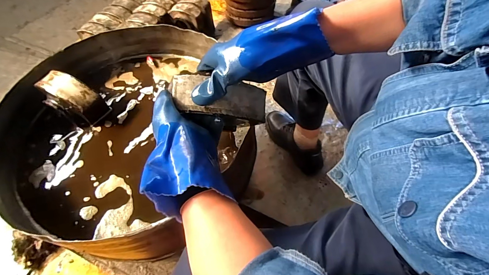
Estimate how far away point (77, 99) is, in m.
0.622
